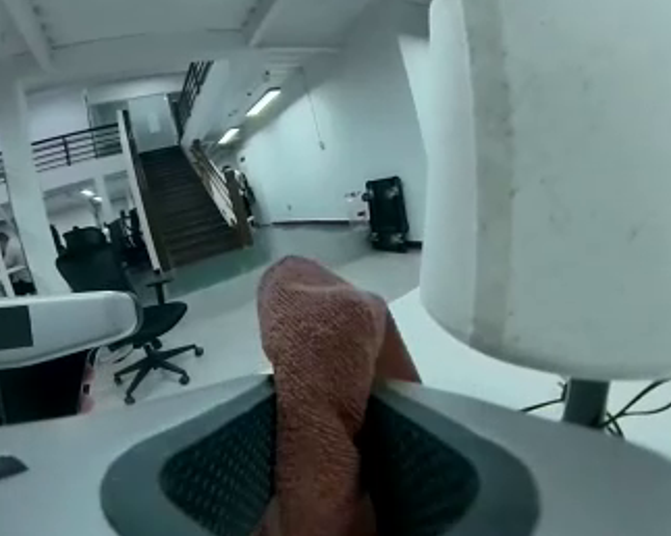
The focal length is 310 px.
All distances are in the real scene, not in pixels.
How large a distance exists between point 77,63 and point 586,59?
3455mm

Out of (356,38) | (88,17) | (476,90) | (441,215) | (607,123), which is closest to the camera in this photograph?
(607,123)

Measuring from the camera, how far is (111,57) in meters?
2.07

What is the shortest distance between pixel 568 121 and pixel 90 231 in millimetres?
2472

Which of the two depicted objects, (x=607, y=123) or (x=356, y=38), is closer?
(x=607, y=123)

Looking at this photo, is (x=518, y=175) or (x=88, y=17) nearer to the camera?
(x=518, y=175)

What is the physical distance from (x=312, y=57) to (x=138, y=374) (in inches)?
164.62

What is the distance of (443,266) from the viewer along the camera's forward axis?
0.15 meters

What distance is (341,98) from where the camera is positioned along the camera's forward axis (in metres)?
3.60

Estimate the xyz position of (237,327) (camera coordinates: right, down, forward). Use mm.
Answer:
(-836, 522, 2642)

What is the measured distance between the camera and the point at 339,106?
144.53 inches

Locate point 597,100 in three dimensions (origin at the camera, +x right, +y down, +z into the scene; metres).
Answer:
(0.092, -0.055, 0.082)

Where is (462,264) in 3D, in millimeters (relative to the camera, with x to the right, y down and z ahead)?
(57, -1, 137)

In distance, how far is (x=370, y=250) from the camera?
12.993 feet

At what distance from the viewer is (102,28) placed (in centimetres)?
182.8

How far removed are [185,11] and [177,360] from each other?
116.89 inches

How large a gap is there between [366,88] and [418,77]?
0.65 metres

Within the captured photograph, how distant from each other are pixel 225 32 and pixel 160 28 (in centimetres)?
66.8

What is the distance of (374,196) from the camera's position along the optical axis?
3660 millimetres

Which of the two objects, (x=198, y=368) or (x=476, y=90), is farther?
(x=198, y=368)

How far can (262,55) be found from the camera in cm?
293.3

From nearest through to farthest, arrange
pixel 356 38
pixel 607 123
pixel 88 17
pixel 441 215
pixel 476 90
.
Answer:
pixel 607 123, pixel 476 90, pixel 441 215, pixel 88 17, pixel 356 38

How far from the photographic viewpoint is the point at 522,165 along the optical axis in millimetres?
105
